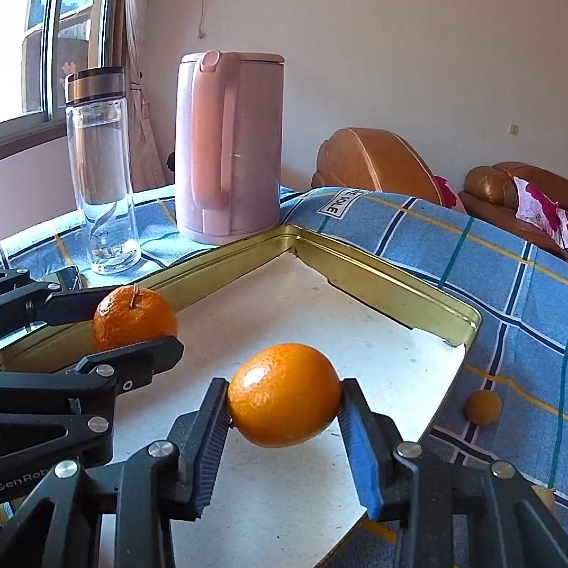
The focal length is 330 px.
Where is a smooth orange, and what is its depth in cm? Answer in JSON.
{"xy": [285, 393], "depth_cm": 9.9}
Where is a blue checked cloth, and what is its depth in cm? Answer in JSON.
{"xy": [541, 353], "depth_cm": 23.1}
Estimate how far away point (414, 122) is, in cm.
200.9
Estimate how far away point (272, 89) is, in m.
0.300
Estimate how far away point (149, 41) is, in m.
1.689
